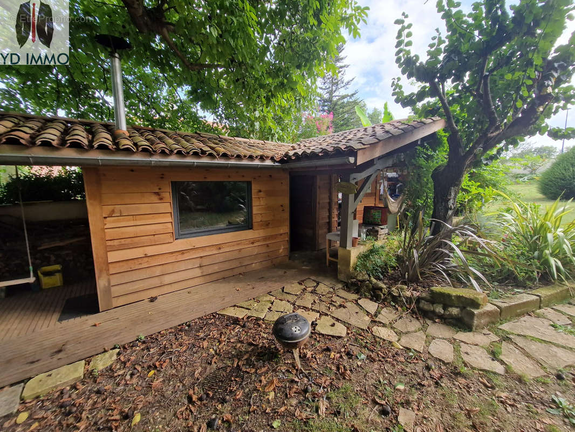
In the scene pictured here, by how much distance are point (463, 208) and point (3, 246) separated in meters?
9.95

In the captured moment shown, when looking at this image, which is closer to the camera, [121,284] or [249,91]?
[121,284]

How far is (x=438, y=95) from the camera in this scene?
3.76 meters

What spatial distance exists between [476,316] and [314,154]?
3.09m

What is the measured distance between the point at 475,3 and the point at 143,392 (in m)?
6.08

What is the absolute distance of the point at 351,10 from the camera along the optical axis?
379 centimetres

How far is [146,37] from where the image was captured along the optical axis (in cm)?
384

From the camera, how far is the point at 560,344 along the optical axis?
7.72ft

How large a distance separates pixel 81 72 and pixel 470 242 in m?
8.74

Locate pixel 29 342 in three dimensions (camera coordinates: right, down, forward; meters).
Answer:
(-3.09, 1.51, 2.68)

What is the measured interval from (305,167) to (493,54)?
327 centimetres

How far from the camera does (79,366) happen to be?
7.55 ft

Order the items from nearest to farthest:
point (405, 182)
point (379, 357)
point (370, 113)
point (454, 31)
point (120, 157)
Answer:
point (379, 357), point (120, 157), point (454, 31), point (405, 182), point (370, 113)

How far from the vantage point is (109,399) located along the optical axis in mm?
1975

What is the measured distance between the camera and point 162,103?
721cm

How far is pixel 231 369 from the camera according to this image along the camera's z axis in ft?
7.42

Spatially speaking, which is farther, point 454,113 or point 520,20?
point 454,113

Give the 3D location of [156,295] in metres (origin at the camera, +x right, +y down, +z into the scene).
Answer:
(-2.18, 1.33, 3.73)

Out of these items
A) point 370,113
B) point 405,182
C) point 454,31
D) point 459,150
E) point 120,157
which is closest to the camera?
point 120,157

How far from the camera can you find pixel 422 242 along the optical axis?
3621 mm

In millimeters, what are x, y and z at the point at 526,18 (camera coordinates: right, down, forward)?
(2866, -2362, 2678)

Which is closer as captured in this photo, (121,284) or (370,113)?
(121,284)

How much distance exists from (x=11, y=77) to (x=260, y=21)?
6.11 m
